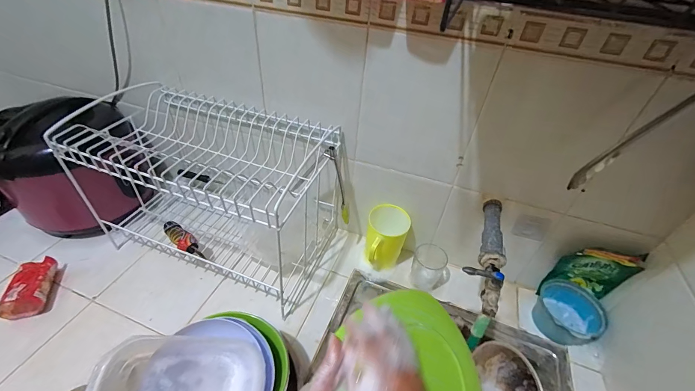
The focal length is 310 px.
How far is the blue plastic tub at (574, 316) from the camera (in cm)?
61.8
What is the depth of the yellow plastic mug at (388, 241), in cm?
67.3
